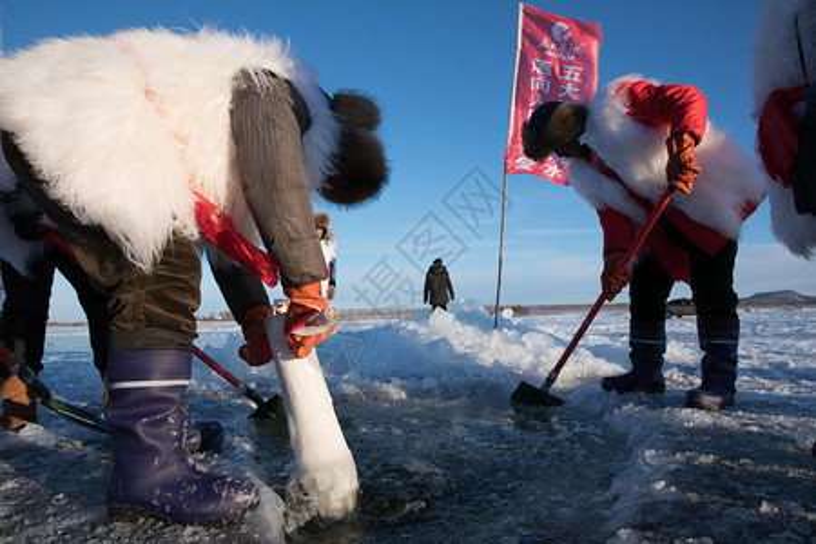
The breadth of the dark trousers at 702,281 is about 0.37 m.
The range from the camera to the shovel at 544,390 is 2.11 m.
At full length, the black rubber boot at 717,363 measures close to 0.32 m.
Straight-line distance, the black rubber boot at 717,363 to the purple rubber boot at 162,446: 1.72 m.
Of the dark trousers at 702,281 and the purple rubber boot at 162,446, the more remote from the camera is the dark trousers.
The longest visible dimension of the purple rubber boot at 162,446 is 0.37 m.
